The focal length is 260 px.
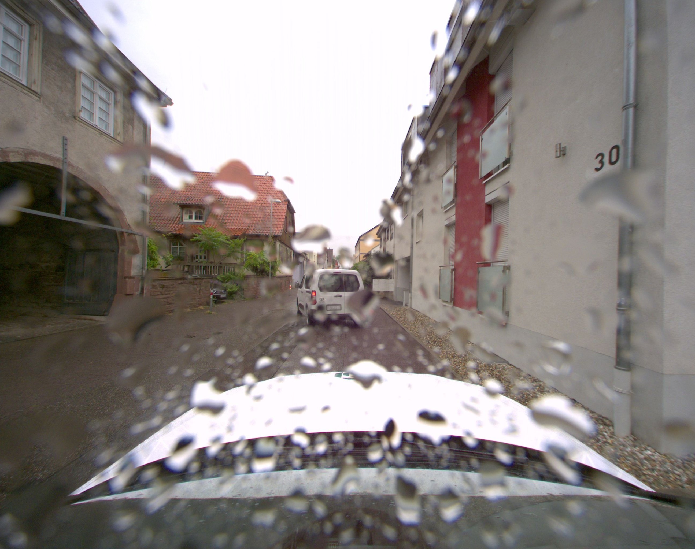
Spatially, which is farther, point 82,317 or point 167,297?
point 167,297

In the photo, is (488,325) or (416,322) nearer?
(488,325)

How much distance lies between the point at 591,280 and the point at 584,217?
761 mm

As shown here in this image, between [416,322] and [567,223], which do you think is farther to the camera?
[416,322]

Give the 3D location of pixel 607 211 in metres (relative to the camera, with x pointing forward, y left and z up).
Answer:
(2.86, -2.80, 0.67)

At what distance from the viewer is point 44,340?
17.8 feet

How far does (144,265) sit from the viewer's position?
8.34 meters

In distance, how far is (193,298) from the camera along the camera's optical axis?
10.6 m

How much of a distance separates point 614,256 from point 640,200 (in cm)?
57

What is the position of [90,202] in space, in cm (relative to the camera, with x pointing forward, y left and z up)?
(777, 781, 207)

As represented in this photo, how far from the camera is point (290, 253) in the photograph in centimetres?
2579

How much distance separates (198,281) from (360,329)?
745 cm

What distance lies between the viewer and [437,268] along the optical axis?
29.1ft

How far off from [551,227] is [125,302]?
1047 centimetres

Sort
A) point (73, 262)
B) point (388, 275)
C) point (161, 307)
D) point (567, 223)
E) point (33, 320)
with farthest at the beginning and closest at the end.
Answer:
point (388, 275)
point (161, 307)
point (73, 262)
point (33, 320)
point (567, 223)

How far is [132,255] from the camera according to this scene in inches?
314

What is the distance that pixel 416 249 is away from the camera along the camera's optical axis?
11898mm

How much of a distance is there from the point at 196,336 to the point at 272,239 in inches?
482

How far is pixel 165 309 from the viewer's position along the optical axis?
924 centimetres

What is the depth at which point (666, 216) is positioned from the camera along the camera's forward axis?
244 centimetres

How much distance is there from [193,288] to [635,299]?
1222 cm

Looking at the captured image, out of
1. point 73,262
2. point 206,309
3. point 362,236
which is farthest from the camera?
point 362,236

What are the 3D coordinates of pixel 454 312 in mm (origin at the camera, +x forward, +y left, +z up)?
(7350, -2878, -1108)
